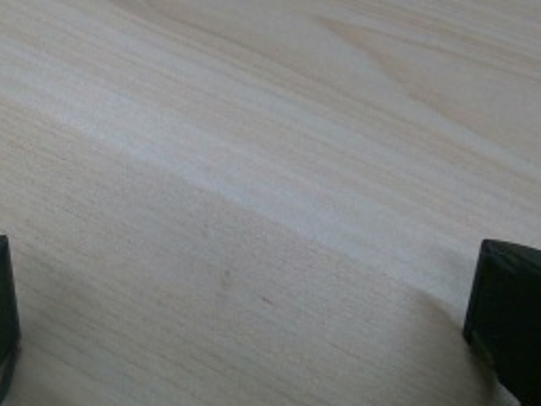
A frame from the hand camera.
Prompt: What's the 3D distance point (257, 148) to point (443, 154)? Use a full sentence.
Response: As the crow flies, point (257, 148) to point (443, 154) is 4.8 centimeters.

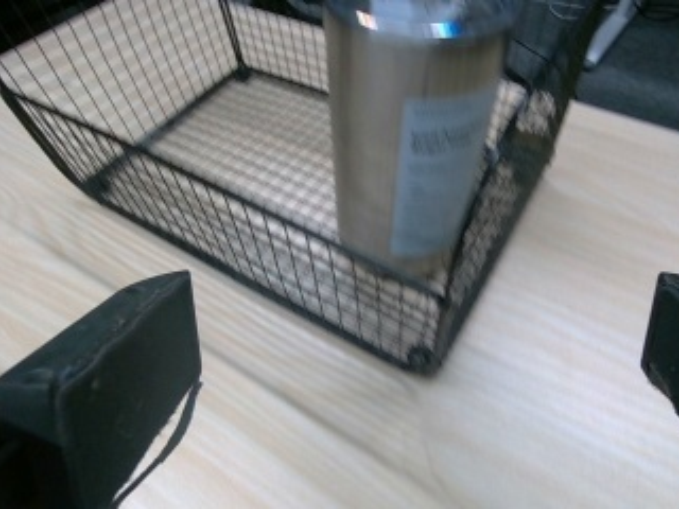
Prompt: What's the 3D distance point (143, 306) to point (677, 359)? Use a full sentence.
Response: As the crow flies, point (143, 306) to point (677, 359) is 8.8 centimeters.

